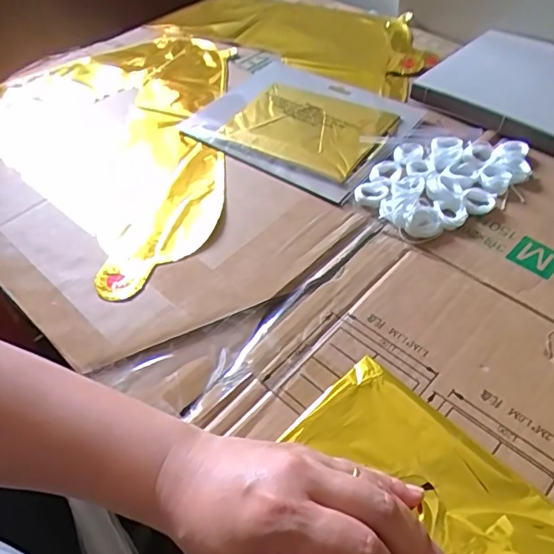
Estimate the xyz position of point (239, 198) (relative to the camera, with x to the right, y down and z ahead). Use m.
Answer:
(-0.033, -0.070, 0.459)

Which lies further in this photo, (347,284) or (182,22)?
(182,22)

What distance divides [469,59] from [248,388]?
47.4 cm

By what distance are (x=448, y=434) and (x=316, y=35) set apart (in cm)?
64.1

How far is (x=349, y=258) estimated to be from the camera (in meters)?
0.406

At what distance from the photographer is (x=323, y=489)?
0.746 feet

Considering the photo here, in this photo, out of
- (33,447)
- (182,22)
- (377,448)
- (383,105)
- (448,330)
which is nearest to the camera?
(33,447)

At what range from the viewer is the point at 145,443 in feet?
0.858

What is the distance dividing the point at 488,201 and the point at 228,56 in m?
0.406

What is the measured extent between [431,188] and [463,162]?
0.051 m

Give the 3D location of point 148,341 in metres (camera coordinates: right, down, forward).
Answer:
(-0.090, 0.045, 0.358)

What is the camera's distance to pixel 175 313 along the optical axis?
1.218 feet

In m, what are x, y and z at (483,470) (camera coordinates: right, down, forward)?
(0.113, 0.106, 0.281)

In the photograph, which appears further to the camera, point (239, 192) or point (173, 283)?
point (239, 192)

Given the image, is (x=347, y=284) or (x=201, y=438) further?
(x=347, y=284)

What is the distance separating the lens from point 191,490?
0.806 feet

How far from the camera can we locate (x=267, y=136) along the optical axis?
1.668 feet

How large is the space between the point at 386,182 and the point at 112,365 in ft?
0.913

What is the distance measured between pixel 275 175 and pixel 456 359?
0.235 meters

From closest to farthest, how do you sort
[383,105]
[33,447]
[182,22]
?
[33,447] < [383,105] < [182,22]

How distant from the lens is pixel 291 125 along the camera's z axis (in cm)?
52.1

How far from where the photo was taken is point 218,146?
0.508m

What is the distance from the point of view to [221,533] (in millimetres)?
225
